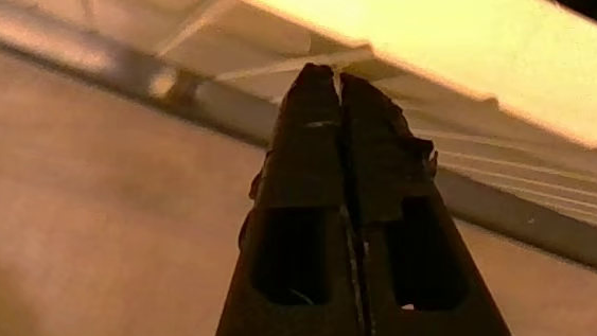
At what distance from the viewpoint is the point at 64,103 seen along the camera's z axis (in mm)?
483

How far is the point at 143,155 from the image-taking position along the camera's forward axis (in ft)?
1.64

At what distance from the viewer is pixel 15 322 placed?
19.14 inches

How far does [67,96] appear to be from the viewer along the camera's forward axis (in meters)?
0.48

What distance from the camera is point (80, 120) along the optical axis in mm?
486

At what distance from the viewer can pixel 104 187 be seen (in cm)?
49.4

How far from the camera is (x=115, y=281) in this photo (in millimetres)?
502

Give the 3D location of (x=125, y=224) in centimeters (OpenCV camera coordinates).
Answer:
(-12.8, 4.1, 50.0)

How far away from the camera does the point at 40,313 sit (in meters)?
0.49

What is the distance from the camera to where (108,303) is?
0.50 metres

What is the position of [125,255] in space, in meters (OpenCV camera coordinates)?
(-0.128, 0.064, 0.502)

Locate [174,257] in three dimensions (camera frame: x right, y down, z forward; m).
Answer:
(-0.093, 0.066, 0.511)
